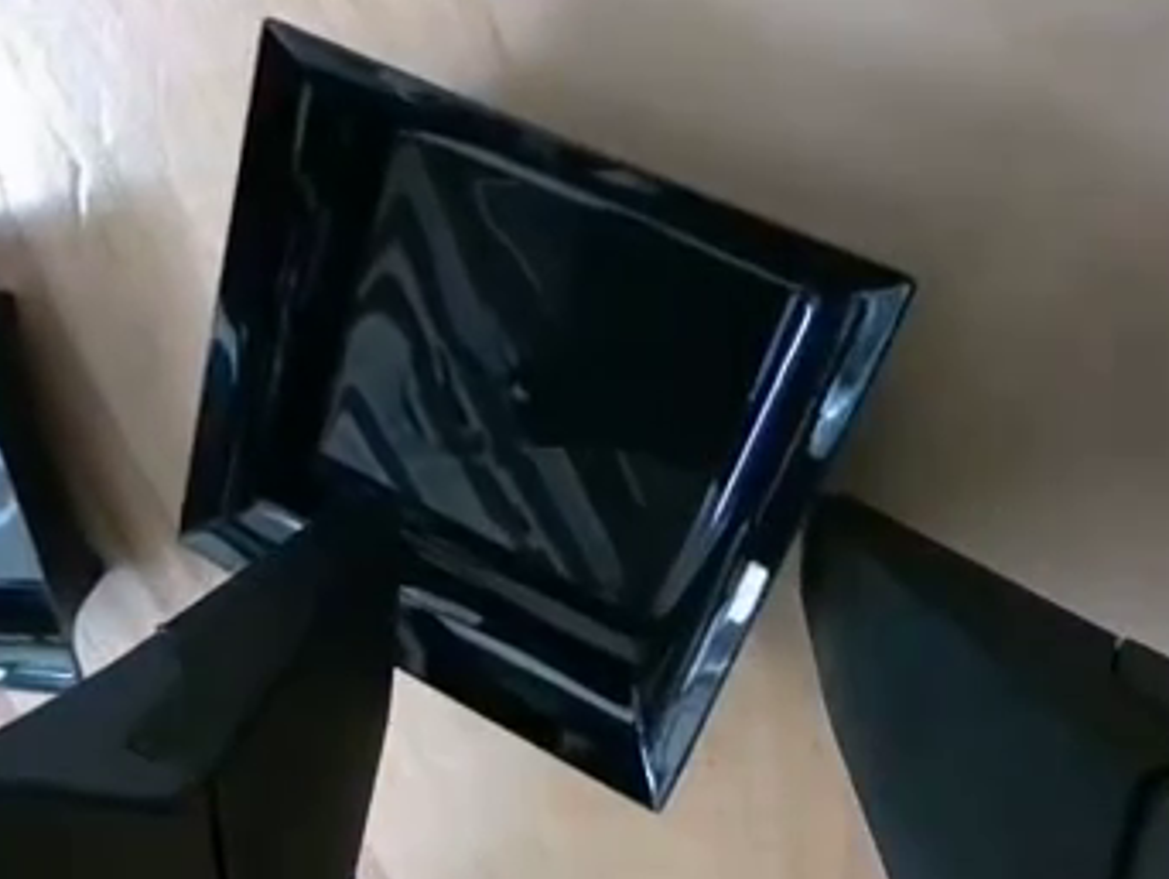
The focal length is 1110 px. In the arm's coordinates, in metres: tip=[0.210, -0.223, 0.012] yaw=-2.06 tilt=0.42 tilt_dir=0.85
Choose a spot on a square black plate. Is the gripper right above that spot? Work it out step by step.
Square black plate: at (545, 357)
Going straight down, the gripper lands at: (636, 533)
Offset right in the image: about -0.009 m
Offset up in the image: about 0.018 m
Image right, in the arm's axes = (cos(yaw), sin(yaw)) = (cos(-2.06), sin(-2.06)) = (-0.470, -0.883)
Image up, in the arm's axes = (-sin(yaw), cos(yaw)) = (0.883, -0.470)
Move = offset right * image right + offset up * image up = -0.009 * (-0.470, -0.883) + 0.018 * (0.883, -0.470) = (0.020, -0.001) m
Goal = tip + move = (0.210, -0.223) + (0.020, -0.001) = (0.230, -0.224) m
Distance to move = sqrt(0.020^2 + (-0.001)^2) = 0.02002 m
Lined up (within 0.02 m)? 0.02002 >= 0.02, so no
